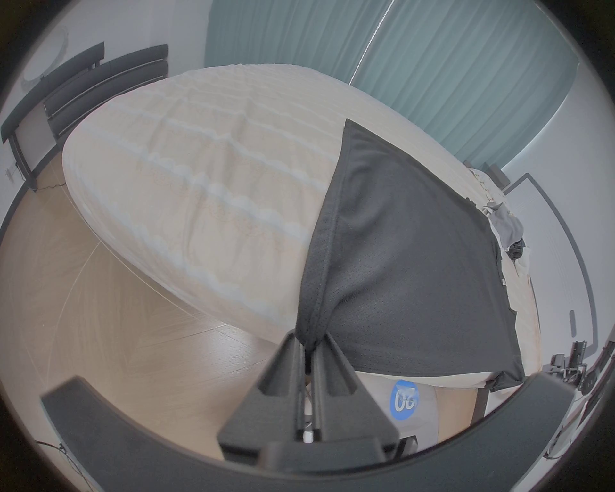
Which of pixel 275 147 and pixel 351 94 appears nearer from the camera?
pixel 275 147

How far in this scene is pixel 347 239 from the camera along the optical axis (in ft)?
0.532

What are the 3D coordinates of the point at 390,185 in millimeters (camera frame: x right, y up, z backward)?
(128, 93, -231)

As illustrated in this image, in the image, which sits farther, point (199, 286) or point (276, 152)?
point (276, 152)

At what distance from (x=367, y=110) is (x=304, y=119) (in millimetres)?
458

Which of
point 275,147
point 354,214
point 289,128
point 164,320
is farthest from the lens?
point 164,320

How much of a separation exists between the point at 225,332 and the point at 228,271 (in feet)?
1.470

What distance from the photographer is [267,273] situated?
0.132 meters

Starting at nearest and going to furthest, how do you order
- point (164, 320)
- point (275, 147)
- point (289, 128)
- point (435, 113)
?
point (275, 147), point (289, 128), point (164, 320), point (435, 113)

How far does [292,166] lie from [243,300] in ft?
0.534

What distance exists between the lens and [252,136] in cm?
20.3

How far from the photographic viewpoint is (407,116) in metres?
1.086

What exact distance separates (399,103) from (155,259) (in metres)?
1.786

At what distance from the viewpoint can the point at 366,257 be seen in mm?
159

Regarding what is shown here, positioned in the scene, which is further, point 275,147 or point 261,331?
point 275,147

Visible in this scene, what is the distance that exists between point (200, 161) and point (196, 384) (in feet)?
1.837

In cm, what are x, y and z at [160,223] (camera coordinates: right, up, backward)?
(-13.3, 2.1, -12.1)

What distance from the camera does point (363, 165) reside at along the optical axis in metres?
0.234

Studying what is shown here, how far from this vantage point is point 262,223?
0.482 feet

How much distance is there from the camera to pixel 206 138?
17.3cm

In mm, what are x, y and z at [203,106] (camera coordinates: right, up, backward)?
(-182, 247, -210)

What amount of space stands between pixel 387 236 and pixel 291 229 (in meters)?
0.110

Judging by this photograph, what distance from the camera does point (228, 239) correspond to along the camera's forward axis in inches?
5.20
